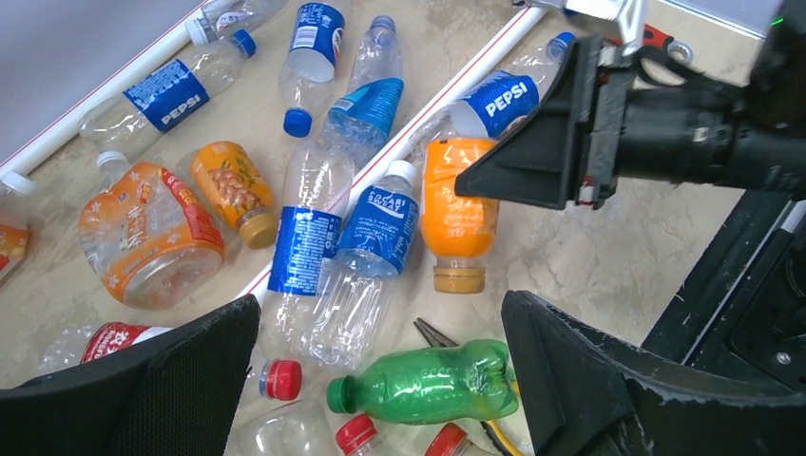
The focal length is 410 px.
Question: On the horizontal interval spanning the centers of the blue cap at (297, 123) and the green bottle at (429, 385), which end, right or left, is the blue cap at (297, 123) at?
Answer: Left.

Question: If you edit the photo so the green bottle at (429, 385) and the blue cap at (297, 123) trade places, would the green bottle at (429, 385) then be on the left or right of the blue cap at (297, 123)?
Answer: Left.

